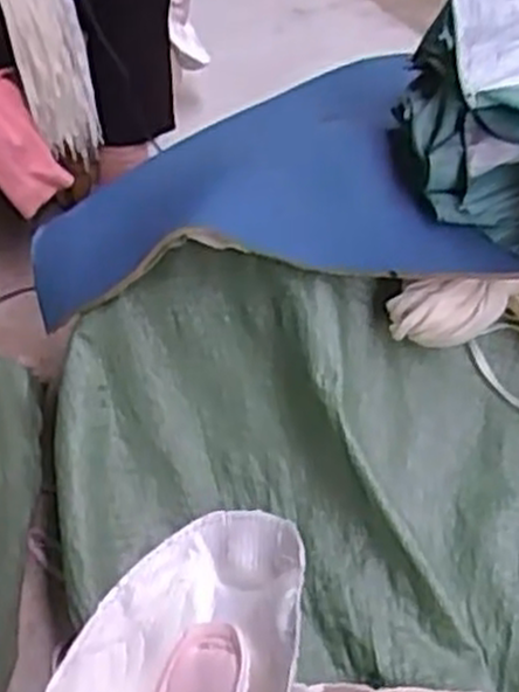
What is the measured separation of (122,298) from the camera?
88.5 centimetres

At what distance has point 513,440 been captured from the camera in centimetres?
84.6

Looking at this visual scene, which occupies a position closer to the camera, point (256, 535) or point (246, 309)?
point (256, 535)

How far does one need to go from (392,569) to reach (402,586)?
0.057 feet

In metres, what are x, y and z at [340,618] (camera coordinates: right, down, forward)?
(0.074, 0.249, 0.800)

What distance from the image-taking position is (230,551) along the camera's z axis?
0.538 metres

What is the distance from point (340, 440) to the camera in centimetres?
81.7

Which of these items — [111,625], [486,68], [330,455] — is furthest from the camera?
[330,455]

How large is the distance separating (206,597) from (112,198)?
537 millimetres

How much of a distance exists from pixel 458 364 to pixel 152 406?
11.74 inches

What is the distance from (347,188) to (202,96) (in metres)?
0.886

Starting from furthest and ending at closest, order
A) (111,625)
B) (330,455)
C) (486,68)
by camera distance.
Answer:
(330,455) → (486,68) → (111,625)

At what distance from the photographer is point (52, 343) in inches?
44.61

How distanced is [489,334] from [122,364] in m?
0.357

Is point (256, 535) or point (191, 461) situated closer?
point (256, 535)

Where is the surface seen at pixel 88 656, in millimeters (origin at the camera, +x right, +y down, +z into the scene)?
(-103, 186, 522)

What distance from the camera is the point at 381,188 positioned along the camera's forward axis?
842mm

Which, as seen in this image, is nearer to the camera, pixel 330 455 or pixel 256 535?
pixel 256 535

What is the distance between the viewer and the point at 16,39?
108.8cm

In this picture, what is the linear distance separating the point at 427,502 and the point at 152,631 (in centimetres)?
38.1

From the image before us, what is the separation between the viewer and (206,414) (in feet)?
2.872

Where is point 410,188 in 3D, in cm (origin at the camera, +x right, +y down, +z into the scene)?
(13.1, -13.3, 80.7)

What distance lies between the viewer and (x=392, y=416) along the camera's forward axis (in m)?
0.838
